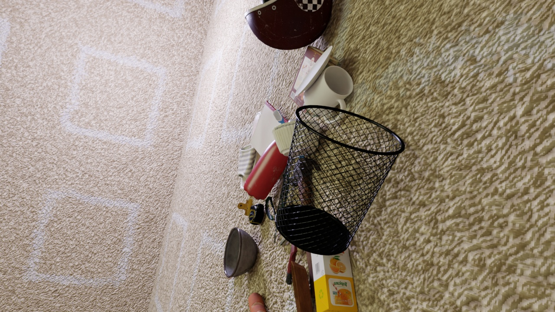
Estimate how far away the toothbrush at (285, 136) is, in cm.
100.6
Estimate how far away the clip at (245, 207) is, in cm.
127.5
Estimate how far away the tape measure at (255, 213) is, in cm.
117.3
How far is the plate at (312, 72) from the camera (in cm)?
88.4
